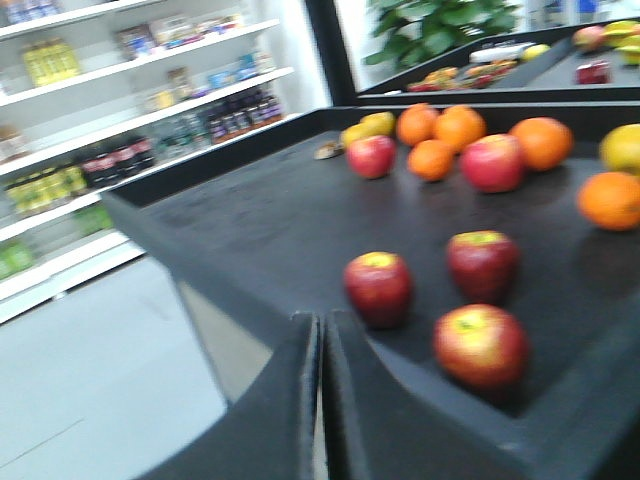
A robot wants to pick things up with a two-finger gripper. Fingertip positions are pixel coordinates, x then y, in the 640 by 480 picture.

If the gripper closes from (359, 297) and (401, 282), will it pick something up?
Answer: No

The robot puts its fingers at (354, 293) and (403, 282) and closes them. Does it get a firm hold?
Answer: No

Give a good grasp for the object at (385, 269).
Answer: [[339, 297], [417, 279]]

